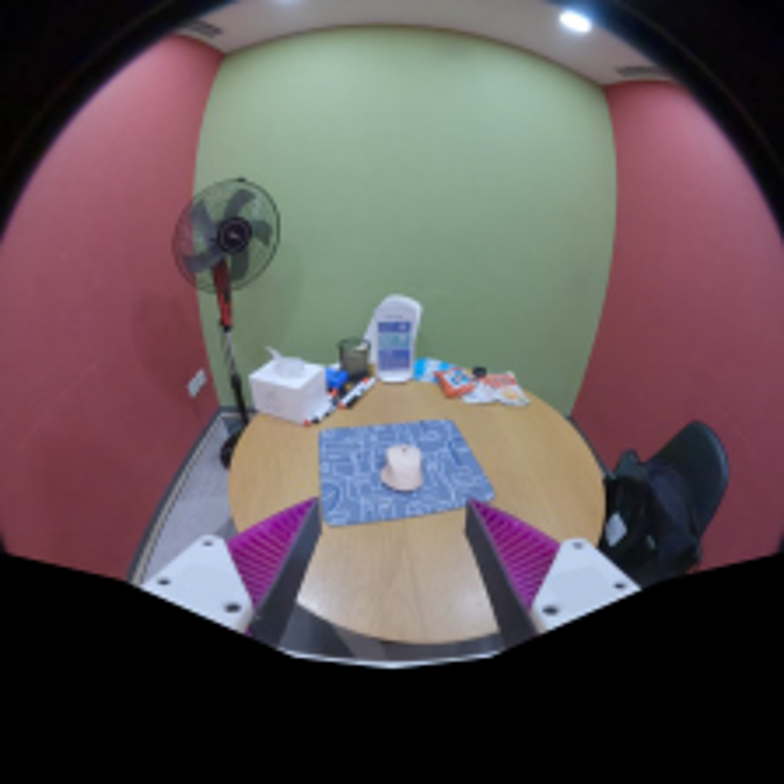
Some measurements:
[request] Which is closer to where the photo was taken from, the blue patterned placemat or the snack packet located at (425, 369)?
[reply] the blue patterned placemat
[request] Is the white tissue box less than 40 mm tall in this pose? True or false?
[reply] false
